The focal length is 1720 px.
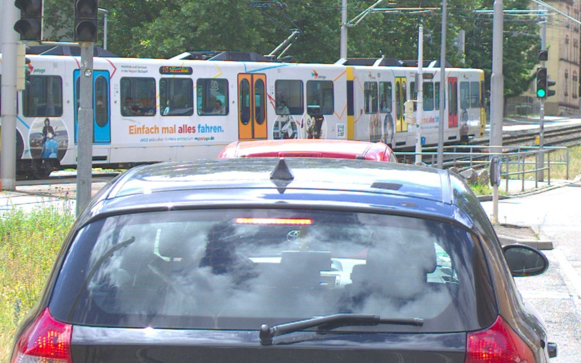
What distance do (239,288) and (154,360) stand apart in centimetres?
133

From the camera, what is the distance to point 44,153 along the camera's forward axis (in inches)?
1834

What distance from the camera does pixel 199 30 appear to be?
71841 mm

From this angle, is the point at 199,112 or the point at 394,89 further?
the point at 394,89

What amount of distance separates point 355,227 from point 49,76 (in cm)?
4252

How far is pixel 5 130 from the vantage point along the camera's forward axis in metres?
45.3

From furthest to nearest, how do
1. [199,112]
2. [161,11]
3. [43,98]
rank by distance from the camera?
[161,11]
[199,112]
[43,98]

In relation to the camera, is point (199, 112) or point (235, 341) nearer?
point (235, 341)

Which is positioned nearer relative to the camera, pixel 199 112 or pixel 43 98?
pixel 43 98

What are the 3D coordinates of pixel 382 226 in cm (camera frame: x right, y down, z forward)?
(25, 12, 460)

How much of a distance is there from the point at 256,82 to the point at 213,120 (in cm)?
239

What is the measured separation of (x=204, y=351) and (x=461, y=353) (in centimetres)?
66

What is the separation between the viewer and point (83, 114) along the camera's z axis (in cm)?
4766

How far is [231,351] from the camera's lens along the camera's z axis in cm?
442

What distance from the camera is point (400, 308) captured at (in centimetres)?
506

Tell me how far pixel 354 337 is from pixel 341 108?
53.7 metres

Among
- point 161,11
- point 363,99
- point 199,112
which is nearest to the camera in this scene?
point 199,112

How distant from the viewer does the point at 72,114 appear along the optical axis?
47.2 m

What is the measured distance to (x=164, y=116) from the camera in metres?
50.4

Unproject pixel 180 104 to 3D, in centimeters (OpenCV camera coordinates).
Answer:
(-325, -227, 5093)

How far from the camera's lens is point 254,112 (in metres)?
53.7

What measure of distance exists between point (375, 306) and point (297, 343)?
2.30ft

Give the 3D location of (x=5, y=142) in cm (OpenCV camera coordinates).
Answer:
(-749, -103, 4536)
